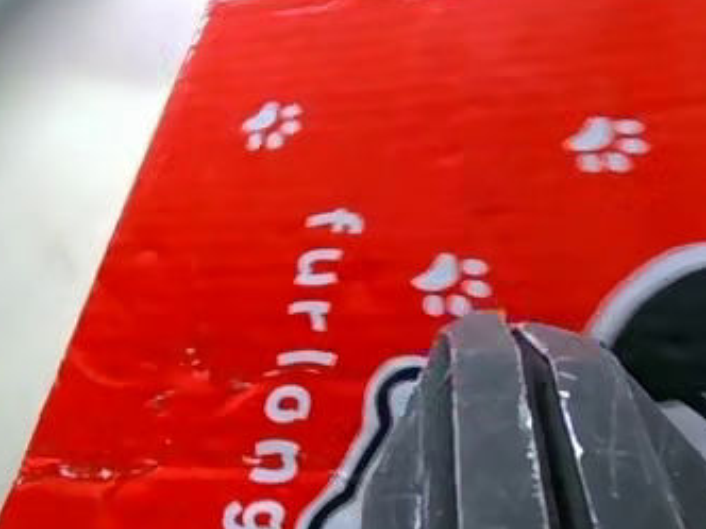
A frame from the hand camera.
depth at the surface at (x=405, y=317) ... 141 millimetres
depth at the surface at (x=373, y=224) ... 159 millimetres
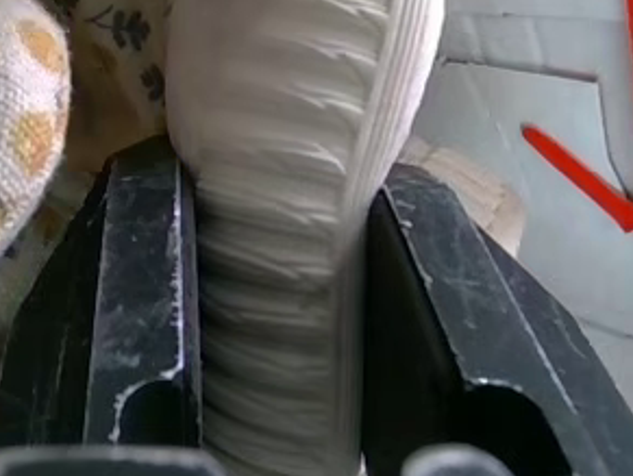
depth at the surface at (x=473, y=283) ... 71 millimetres
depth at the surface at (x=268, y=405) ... 84 millimetres
